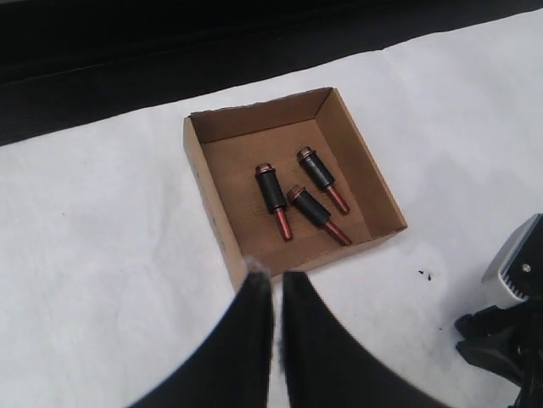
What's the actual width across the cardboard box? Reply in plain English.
Maybe 15.7 cm.

